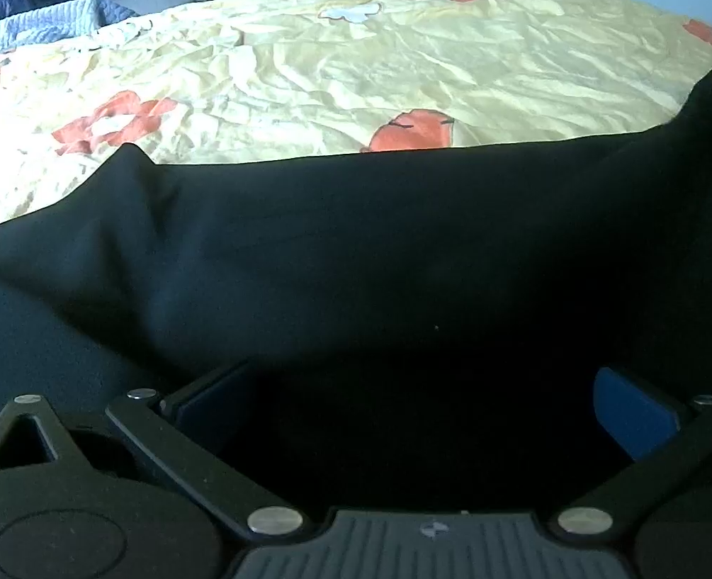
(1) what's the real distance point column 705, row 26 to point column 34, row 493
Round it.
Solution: 65 centimetres.
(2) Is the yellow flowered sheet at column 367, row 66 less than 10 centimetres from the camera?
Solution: No.
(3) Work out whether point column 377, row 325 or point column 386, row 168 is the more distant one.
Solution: Point column 386, row 168.
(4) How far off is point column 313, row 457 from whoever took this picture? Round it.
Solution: 13 centimetres.
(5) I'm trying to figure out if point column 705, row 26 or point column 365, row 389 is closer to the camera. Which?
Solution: Point column 365, row 389.
